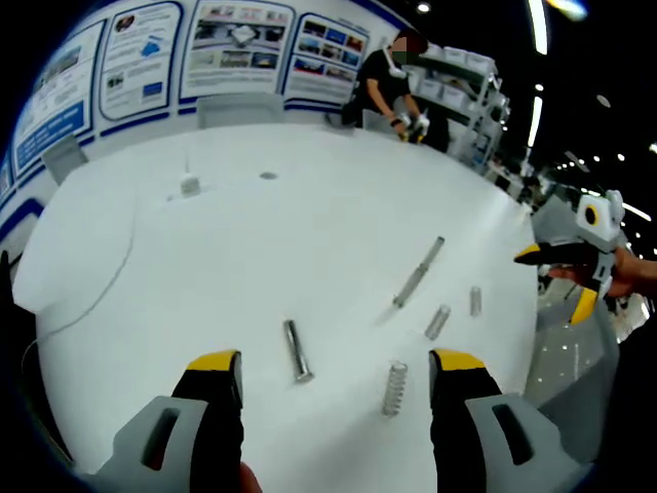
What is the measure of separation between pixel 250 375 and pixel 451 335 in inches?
9.02

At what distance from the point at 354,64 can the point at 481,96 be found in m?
1.489

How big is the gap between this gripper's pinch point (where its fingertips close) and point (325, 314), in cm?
10.6

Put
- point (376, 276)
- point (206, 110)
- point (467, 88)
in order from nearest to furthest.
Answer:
point (376, 276) < point (206, 110) < point (467, 88)

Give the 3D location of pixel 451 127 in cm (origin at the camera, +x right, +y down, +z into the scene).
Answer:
(133.2, -138.8, 189.3)

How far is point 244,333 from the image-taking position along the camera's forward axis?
183mm

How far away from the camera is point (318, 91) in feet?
6.345

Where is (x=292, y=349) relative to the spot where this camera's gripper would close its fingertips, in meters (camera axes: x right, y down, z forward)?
(-0.039, 0.028, 0.061)

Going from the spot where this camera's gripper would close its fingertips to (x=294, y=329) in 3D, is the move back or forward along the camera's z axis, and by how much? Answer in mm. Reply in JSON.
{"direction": "forward", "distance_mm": 74}

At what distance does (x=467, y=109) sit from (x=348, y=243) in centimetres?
275.2

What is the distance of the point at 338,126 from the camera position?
0.915 meters

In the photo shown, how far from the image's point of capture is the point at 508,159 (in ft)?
12.614

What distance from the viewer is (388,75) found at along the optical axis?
3.295 feet

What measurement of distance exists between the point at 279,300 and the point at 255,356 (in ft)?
0.223

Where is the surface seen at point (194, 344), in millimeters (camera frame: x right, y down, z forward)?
(-127, 86, 159)

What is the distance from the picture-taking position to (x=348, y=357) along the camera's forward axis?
0.189 meters

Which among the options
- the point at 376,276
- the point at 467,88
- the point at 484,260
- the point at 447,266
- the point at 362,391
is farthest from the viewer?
the point at 467,88

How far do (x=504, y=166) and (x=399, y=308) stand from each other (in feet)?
19.985

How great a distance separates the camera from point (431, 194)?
1.902ft

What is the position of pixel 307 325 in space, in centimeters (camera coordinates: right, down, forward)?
(-2.5, 7.3, 20.7)

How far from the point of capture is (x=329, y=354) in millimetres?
188

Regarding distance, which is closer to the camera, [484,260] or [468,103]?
[484,260]

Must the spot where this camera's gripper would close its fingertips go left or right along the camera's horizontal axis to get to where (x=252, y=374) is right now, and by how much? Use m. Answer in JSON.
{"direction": "left", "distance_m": 0.072}

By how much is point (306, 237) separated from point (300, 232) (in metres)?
0.013

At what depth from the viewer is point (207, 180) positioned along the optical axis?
14.62 inches

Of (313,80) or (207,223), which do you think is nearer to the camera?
(207,223)

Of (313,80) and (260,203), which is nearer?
(260,203)
